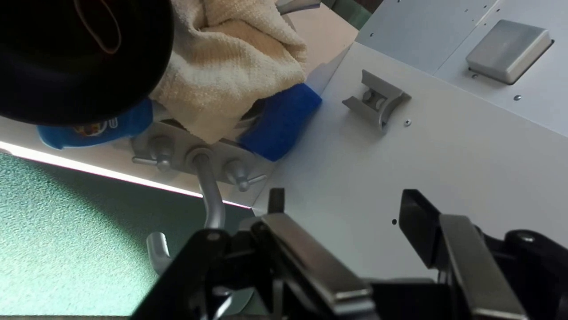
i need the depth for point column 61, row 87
272mm
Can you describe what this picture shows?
A gripper is near a sink with a grey faucet and a green basin, with a cream cloth, a dark round pan-like item and blue items behind it, next to a pale panel with metal fittings.
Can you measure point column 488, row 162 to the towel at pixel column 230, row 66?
243mm
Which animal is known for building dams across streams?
Beavers are known for building dams out of branches and mud.
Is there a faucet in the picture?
Yes, there is.
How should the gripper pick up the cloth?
Pinch a loose fold of the cloth and lift it slowly so it doesn't drag the things around it.
